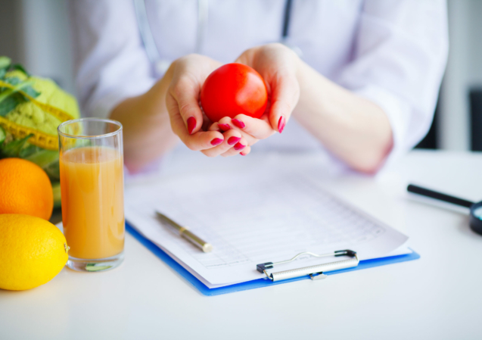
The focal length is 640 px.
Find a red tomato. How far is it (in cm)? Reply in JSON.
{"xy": [234, 92], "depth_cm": 59.4}
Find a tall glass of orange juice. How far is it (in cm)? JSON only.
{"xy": [93, 192], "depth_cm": 56.3}
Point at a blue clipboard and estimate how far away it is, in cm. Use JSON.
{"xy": [255, 282], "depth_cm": 57.0}
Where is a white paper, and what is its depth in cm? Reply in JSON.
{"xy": [253, 221], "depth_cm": 68.1}
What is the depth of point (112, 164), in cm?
56.5
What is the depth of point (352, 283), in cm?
57.3
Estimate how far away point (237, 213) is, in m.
0.700
